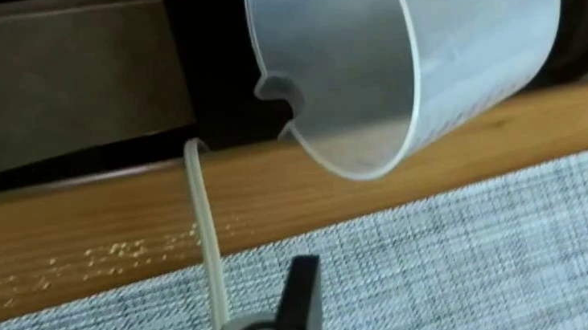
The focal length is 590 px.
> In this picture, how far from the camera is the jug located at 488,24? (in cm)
24.9 centimetres
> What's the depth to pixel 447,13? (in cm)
23.2 centimetres
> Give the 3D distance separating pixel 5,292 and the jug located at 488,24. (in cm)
25.6 centimetres
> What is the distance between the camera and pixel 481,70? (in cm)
25.3 centimetres
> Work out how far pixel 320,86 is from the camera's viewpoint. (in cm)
30.6 centimetres
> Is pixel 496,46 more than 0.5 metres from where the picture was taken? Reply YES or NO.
NO
